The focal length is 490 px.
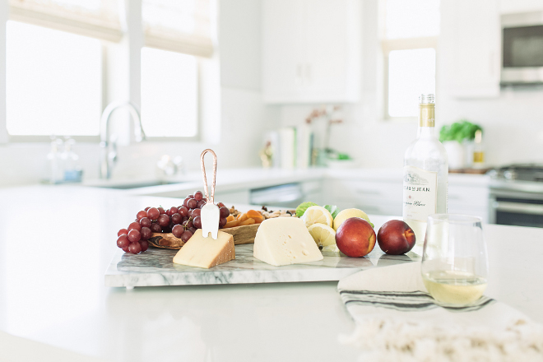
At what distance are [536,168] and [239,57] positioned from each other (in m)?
2.24

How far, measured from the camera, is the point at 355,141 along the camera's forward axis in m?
4.11

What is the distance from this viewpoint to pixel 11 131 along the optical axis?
8.22ft

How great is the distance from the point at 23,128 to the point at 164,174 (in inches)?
31.3

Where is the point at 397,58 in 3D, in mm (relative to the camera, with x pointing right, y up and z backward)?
(1023, 989, -3971)

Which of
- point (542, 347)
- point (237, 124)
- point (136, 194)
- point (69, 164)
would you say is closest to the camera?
point (542, 347)

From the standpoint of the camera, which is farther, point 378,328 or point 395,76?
point 395,76

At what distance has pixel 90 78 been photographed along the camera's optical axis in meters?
2.91

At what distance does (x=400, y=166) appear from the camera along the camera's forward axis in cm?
398

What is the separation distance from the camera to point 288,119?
442cm

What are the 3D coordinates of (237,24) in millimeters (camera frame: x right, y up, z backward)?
(-265, 1217, -3809)

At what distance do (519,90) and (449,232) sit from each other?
3257 millimetres

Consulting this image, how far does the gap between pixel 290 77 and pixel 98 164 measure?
1.80 m

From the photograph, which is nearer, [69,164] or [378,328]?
[378,328]

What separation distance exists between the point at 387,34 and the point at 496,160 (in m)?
1.30

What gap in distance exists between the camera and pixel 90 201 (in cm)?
180

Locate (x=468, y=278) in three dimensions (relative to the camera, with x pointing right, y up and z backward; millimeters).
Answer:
(254, -126, -632)

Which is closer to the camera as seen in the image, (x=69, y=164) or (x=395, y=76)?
(x=69, y=164)

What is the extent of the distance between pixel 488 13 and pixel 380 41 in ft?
3.19

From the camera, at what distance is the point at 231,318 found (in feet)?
2.11

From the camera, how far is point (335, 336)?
583 mm

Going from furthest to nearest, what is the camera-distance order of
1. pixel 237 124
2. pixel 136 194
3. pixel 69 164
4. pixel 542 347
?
pixel 237 124 > pixel 69 164 > pixel 136 194 > pixel 542 347

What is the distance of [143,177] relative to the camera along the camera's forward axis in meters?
2.95
